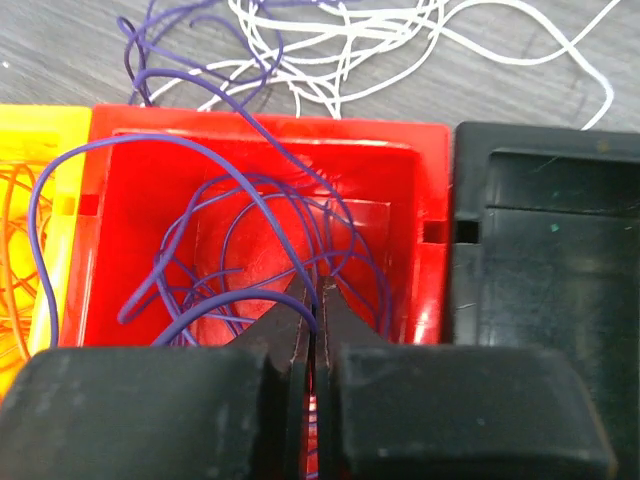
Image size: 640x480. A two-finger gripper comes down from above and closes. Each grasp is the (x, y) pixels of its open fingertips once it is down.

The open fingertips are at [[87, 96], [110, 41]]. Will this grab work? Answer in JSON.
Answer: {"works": false, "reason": "misses"}

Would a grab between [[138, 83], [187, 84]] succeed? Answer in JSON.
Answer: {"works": false, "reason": "too_narrow"}

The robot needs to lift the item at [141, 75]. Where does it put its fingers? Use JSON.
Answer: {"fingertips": [[163, 108], [188, 66]]}

